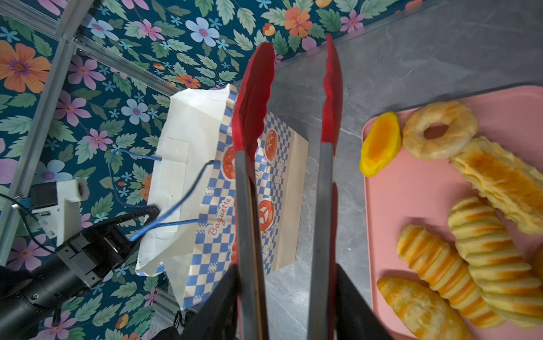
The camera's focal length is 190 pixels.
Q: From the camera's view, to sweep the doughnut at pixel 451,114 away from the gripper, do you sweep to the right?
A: yes
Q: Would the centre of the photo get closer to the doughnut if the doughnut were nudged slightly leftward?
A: yes
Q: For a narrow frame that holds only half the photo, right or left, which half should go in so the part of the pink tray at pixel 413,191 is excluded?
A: left
